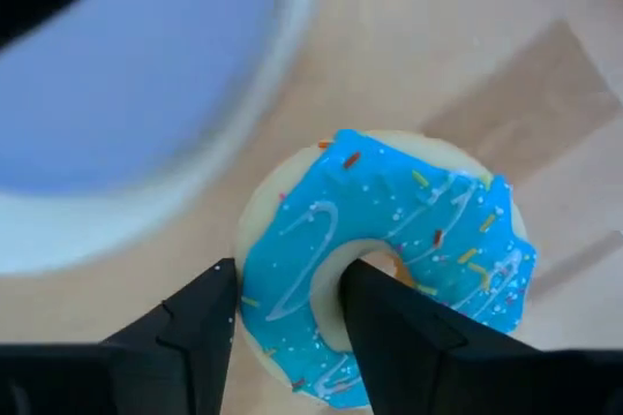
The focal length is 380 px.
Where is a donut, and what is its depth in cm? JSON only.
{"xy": [387, 191], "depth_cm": 8.6}
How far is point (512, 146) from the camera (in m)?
0.16
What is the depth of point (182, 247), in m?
0.19
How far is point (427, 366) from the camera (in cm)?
6.2
